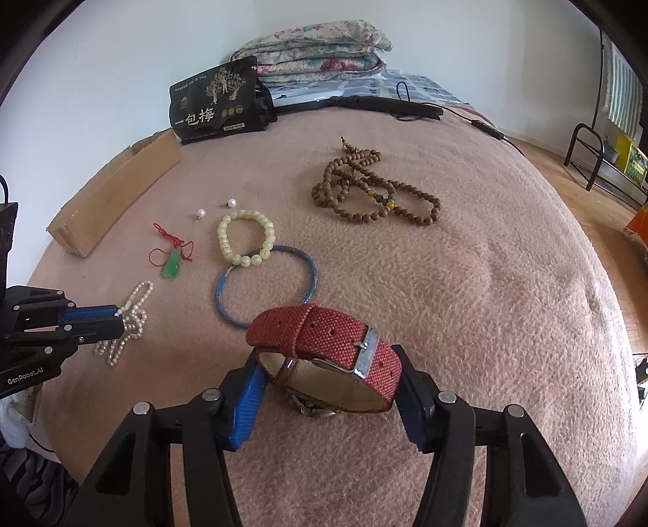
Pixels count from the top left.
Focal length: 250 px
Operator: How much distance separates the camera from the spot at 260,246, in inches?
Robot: 7.2 in.
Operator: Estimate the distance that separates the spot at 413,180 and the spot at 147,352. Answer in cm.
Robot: 26.8 cm.
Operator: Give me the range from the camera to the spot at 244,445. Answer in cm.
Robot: 10.1 cm.
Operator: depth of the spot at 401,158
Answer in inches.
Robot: 9.8 in.
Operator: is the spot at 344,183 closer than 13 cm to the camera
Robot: No.
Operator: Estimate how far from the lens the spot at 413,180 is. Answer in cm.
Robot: 21.7 cm.
